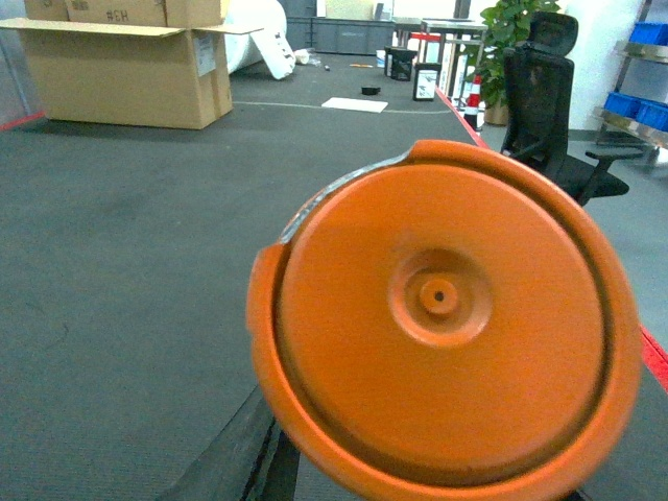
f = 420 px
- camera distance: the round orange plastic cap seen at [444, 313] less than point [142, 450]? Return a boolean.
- True
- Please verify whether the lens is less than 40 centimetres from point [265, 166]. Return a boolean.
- False
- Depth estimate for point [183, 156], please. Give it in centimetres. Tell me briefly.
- The distance between the lens and point [183, 156] is 97.6 centimetres.
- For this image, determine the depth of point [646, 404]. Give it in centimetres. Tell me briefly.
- Looking through the camera, point [646, 404] is about 41.8 centimetres away.
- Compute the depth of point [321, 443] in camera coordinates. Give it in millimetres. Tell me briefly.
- The z-distance from the camera to point [321, 443] is 67 millimetres.
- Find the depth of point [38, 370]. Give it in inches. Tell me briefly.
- The z-distance from the camera to point [38, 370] is 16.6 inches.
